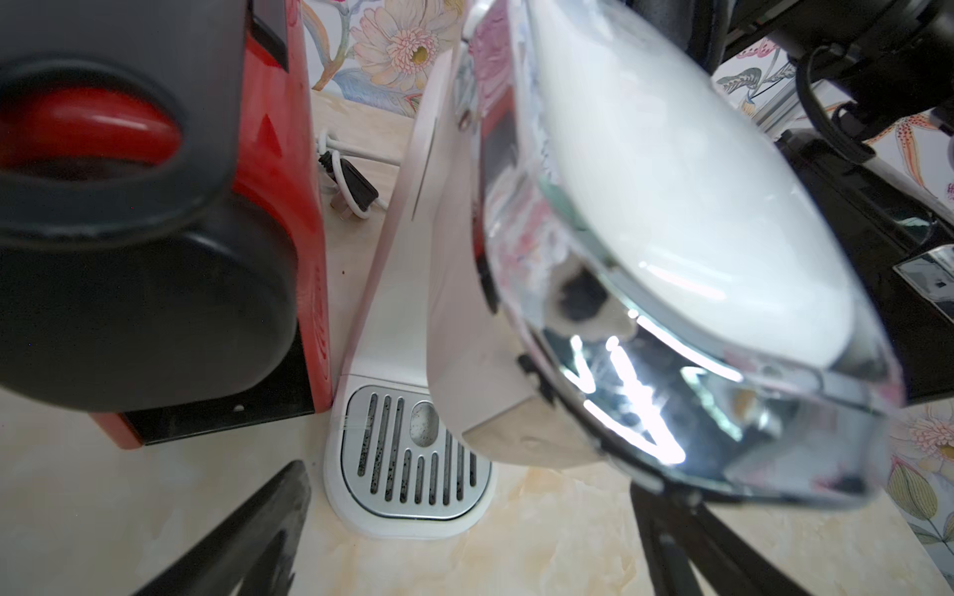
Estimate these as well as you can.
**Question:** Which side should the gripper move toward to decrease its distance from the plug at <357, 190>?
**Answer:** Left.

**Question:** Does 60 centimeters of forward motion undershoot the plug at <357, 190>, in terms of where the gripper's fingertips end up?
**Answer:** No.

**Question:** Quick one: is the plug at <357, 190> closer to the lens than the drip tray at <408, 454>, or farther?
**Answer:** Farther.

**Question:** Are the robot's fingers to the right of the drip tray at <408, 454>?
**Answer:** Yes.

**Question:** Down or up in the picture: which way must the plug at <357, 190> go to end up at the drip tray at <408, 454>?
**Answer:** Down.

